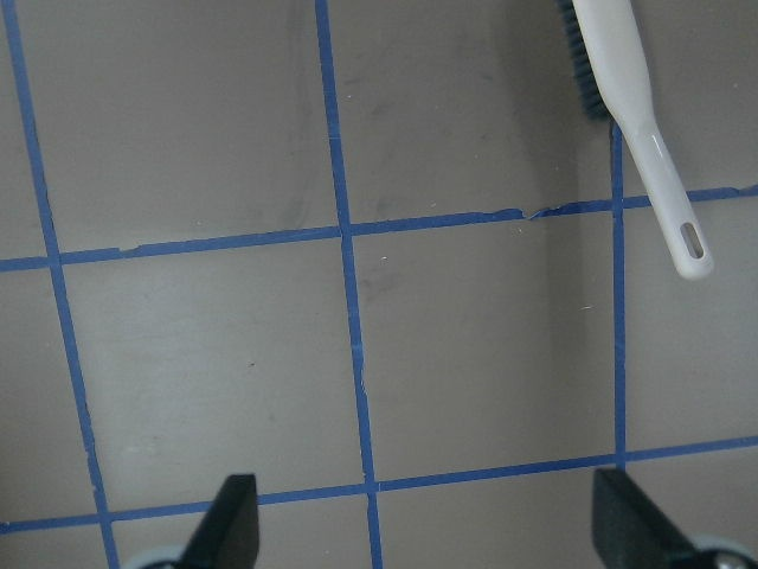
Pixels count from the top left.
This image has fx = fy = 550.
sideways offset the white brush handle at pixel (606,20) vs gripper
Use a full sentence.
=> The left/right gap between the gripper fingers and the white brush handle at pixel (606,20) measures 6.0 in to the right.
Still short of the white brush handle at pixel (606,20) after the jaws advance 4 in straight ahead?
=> yes
